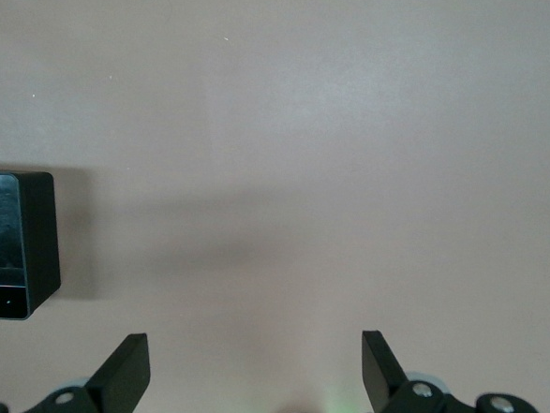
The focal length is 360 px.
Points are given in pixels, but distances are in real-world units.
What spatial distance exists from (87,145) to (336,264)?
491 mm

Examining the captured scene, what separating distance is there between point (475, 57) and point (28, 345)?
3.210 ft

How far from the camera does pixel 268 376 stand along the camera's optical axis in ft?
2.343

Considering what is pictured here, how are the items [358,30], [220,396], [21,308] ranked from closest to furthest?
1. [358,30]
2. [21,308]
3. [220,396]

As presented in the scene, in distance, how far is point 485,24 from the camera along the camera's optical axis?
1.887 feet

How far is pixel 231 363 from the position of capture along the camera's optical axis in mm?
712

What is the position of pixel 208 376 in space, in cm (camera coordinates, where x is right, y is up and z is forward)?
(-13.2, -33.7, 71.9)

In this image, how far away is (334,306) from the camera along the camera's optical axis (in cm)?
68.0

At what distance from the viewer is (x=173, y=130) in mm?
626

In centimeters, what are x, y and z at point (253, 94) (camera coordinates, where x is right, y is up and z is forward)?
(-3.6, 18.9, 60.9)

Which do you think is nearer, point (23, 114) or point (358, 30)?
point (358, 30)

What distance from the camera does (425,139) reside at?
614mm

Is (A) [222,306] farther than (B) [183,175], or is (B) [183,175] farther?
(A) [222,306]

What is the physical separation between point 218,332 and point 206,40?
20.76 inches

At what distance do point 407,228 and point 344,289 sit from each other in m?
0.160

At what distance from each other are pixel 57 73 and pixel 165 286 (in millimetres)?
415

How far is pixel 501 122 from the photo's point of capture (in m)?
0.604

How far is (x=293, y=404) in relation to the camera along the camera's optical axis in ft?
2.379

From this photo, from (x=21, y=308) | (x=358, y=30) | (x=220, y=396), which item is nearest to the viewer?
(x=358, y=30)

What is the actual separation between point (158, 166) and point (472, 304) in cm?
63.0

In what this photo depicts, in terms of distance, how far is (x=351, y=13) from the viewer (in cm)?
57.9

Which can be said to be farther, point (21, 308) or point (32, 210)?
point (21, 308)

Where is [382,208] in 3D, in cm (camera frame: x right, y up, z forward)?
(19.1, -0.3, 64.0)
